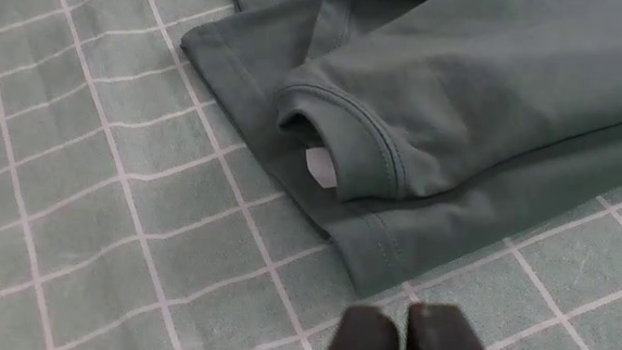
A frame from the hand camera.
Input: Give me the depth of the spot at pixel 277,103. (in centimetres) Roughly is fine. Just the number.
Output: 44
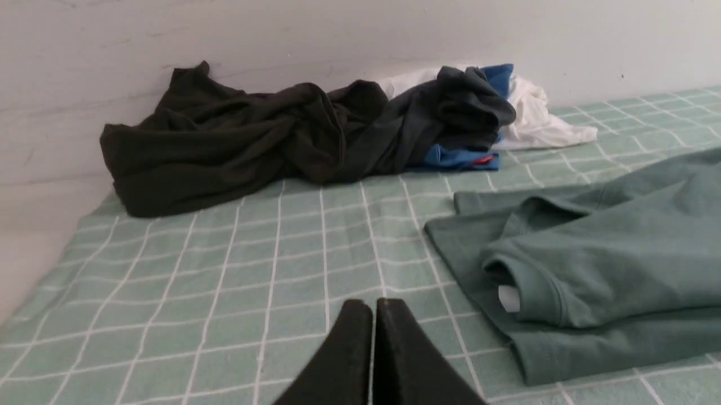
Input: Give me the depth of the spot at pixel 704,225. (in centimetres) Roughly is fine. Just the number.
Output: 40
